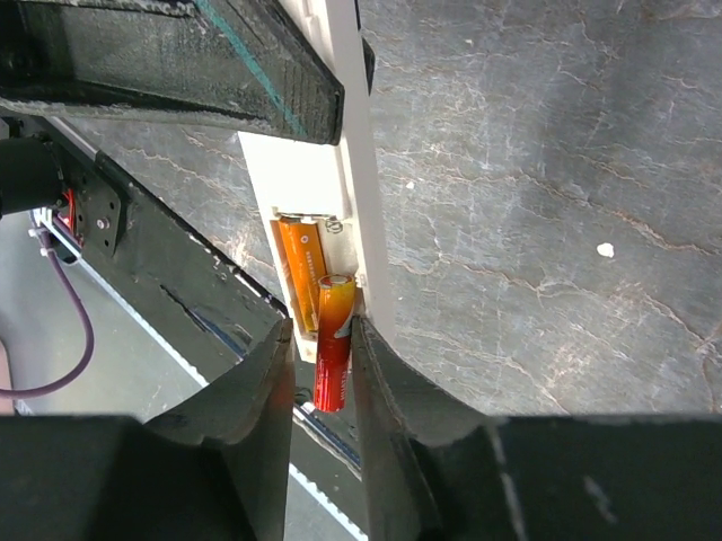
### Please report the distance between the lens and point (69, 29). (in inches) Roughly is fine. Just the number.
4

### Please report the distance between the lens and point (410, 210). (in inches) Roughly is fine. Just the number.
11

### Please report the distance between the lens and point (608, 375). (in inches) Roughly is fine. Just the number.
10

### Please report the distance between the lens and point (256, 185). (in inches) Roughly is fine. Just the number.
5

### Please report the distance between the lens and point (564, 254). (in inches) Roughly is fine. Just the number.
9

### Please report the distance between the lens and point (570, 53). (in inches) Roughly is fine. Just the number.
8

